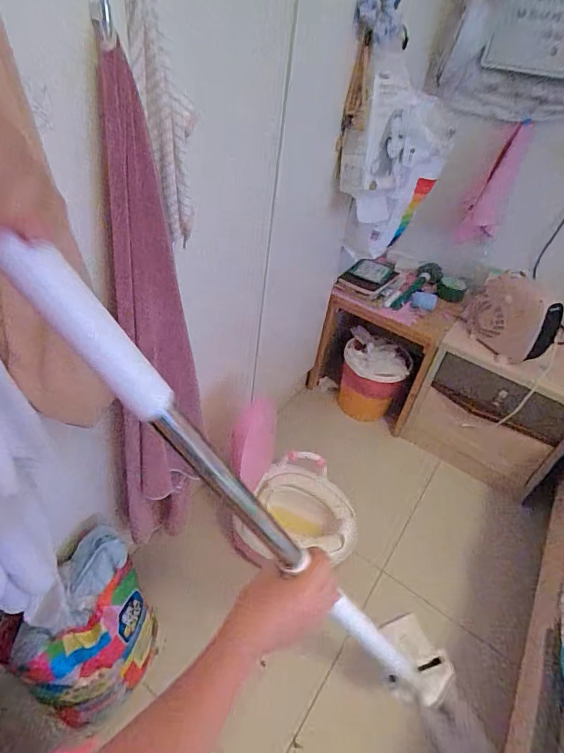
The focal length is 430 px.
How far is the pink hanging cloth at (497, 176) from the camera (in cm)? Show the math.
Endpoints: (520, 122), (473, 239)
Real size ≈ 41.9 cm
Apparent size = √((520 − 473)² + (239 − 122)²) = 126 px
Depth = focal length × real size ÷ apparent size = 430 × 41.9 ÷ 126 = 143.0 cm
